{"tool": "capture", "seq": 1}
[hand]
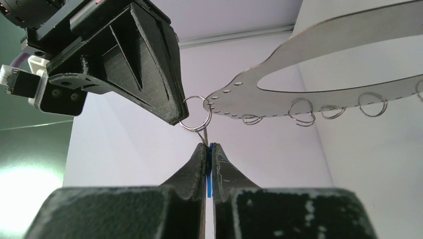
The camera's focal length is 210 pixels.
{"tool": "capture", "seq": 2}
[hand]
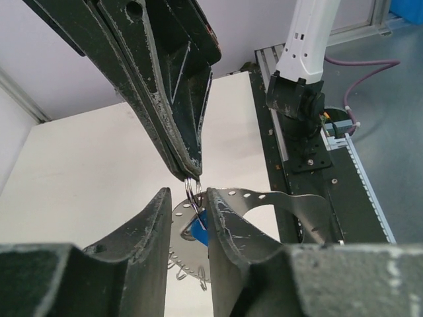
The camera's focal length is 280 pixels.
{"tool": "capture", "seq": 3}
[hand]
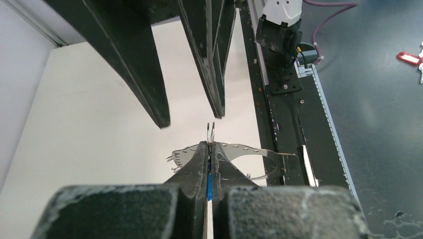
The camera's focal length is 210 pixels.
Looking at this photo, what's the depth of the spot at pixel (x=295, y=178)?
0.440 m
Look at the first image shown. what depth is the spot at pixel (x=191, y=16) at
0.819 m
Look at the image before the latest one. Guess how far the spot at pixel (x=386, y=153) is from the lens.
0.522 m
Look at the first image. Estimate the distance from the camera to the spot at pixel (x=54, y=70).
0.171 m
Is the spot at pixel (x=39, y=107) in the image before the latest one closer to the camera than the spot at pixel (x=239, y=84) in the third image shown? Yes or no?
No
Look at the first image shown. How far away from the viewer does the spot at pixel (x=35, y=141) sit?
1.707 m
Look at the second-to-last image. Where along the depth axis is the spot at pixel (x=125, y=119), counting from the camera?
0.777 m
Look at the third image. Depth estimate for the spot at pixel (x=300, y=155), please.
0.457 m
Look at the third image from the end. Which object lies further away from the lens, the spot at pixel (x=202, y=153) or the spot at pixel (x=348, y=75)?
The spot at pixel (x=348, y=75)
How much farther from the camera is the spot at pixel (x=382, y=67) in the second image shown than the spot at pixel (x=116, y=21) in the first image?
0.498 m
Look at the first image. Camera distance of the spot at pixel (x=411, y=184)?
0.380 m
